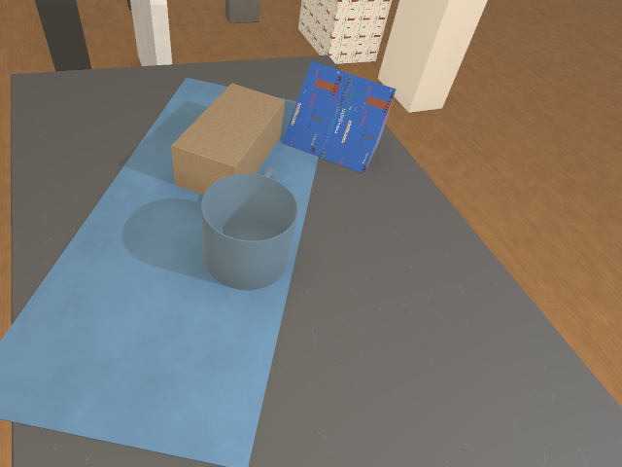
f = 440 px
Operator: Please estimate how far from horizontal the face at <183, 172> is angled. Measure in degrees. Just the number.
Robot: 90
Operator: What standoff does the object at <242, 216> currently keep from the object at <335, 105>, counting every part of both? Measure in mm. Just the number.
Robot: 125
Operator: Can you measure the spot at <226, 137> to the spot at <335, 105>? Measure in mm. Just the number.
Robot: 178
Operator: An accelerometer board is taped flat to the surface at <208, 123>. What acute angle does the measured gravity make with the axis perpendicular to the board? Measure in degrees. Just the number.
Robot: 0
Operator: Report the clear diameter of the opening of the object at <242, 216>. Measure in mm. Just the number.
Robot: 93
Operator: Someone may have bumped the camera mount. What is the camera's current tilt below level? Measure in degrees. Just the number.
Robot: 47
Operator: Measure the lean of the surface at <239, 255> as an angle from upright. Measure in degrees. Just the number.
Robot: 0
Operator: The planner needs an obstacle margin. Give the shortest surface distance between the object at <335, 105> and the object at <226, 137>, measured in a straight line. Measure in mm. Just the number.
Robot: 7
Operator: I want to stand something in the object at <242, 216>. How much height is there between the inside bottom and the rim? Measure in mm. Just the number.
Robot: 72
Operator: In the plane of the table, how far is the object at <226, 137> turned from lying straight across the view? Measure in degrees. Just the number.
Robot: 72
